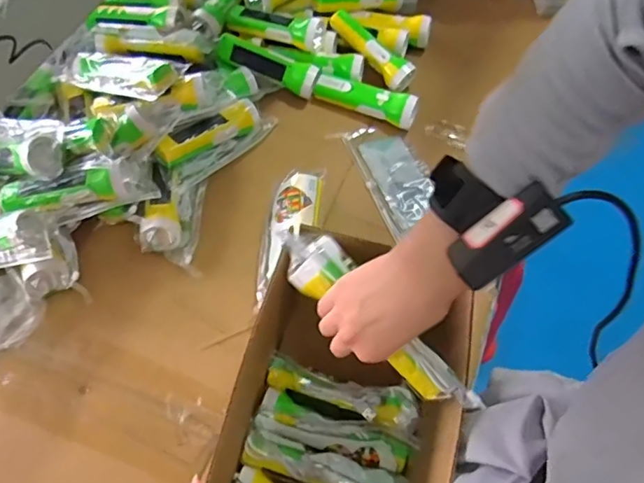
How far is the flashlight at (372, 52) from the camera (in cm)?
90.9
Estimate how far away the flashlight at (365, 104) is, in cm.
88.0
